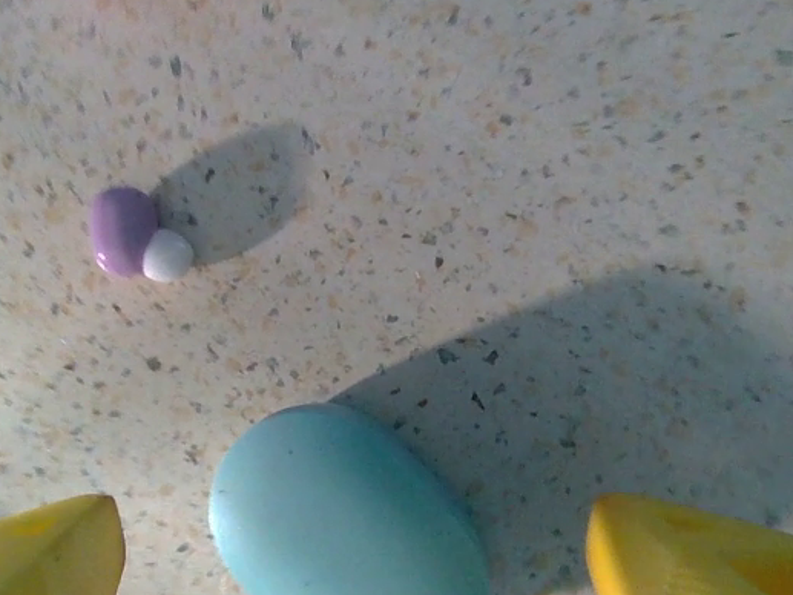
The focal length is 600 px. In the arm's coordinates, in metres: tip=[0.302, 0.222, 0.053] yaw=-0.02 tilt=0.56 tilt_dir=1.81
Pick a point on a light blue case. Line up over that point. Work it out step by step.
Light blue case: pixel (350, 532)
Going straight down, the gripper lands at: (369, 494)
Gap right in the picture ≈ -0.004 m
Gap up in the picture ≈ -0.006 m
Picture right, in the arm's axes = (cos(yaw), sin(yaw)) = (cos(-0.02), sin(-0.02)) = (1.000, -0.020)
Picture up, in the arm's axes = (-sin(yaw), cos(yaw)) = (0.020, 1.000)
Move = gap right × picture right + gap up × picture up = -0.004 × (1.000, -0.020) + (-0.006) × (0.020, 1.000) = (-0.004, -0.006) m
Target = tip + move = (0.302, 0.222) + (-0.004, -0.006) = (0.298, 0.216) m
Distance to move = √((-0.004)² + (-0.006)²) = 0.007 m
Lined up to begin with (within 0.02 m)? 0.007 < 0.02, so yes
